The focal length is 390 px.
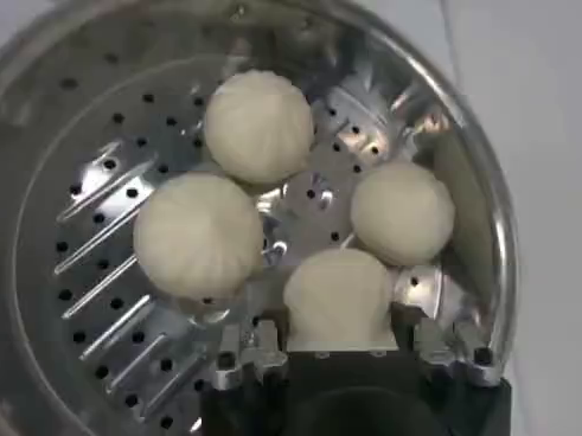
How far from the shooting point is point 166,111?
27.0 cm

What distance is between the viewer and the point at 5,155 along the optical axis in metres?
0.21

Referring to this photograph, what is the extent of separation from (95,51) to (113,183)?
76mm

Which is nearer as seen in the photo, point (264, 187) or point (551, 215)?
point (264, 187)

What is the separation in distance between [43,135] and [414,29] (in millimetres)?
515

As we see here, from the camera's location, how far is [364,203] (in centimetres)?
26.3

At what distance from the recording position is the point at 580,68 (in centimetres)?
38.4

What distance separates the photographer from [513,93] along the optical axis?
1.529 feet

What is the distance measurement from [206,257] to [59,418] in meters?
0.11

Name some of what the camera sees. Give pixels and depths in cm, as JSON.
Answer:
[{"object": "others", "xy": [196, 233], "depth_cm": 21.4}]

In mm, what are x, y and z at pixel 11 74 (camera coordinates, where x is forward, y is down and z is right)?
(190, -67, -129)

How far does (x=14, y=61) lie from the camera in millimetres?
189

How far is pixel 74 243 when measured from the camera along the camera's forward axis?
0.24 m

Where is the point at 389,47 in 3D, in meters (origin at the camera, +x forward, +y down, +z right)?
(0.252, -0.112, 0.065)

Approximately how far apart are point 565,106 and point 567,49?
0.06 metres

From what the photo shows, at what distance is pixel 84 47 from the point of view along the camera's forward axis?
0.22 metres

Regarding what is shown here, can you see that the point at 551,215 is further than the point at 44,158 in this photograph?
Yes
